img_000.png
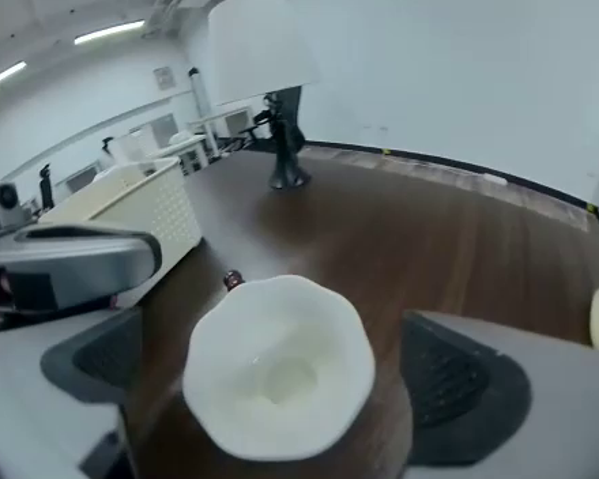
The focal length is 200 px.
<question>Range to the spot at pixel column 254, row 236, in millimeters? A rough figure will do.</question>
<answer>320</answer>
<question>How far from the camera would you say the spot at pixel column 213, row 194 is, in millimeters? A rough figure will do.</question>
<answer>465</answer>
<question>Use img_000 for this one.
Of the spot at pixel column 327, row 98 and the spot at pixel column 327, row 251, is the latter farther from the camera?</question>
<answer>No</answer>
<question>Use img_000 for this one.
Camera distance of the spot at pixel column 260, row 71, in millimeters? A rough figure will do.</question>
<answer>234</answer>
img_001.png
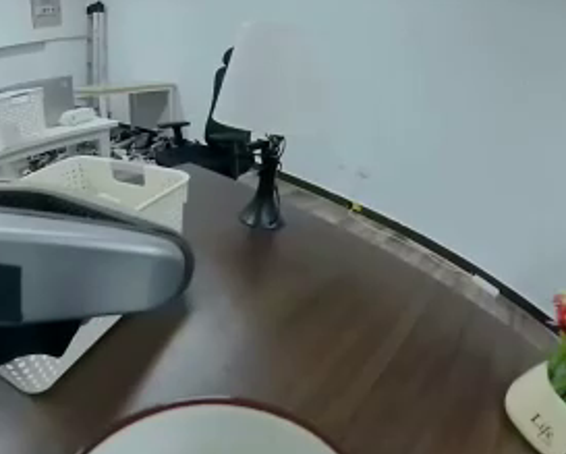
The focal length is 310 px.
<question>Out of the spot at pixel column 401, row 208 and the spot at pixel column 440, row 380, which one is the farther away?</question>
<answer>spot at pixel column 401, row 208</answer>
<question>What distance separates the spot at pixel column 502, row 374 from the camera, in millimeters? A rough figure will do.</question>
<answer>423</answer>
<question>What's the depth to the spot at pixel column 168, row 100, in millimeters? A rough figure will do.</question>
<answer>3826</answer>
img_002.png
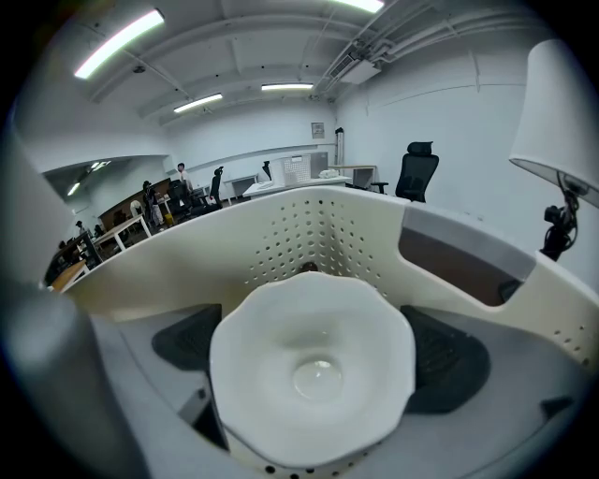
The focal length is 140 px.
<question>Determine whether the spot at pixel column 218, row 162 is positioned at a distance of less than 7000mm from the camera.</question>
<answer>Yes</answer>
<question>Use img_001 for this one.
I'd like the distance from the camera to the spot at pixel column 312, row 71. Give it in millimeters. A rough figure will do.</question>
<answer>505</answer>
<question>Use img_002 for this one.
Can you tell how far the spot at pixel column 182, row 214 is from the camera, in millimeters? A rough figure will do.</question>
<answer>3444</answer>
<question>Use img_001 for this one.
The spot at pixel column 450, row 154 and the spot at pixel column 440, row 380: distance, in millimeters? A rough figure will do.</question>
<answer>2350</answer>
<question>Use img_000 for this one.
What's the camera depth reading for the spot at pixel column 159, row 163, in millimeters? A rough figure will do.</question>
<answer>270</answer>
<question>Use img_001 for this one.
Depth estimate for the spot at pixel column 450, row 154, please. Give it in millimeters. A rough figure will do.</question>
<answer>2363</answer>
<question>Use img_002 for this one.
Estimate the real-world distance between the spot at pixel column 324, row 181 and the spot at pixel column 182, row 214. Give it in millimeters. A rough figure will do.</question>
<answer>4602</answer>
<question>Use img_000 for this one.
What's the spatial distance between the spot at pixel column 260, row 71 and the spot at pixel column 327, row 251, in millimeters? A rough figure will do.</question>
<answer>276</answer>
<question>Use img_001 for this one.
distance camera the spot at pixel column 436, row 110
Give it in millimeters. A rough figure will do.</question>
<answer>2346</answer>
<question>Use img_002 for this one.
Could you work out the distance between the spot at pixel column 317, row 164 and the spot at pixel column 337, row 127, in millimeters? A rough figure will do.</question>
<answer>4386</answer>
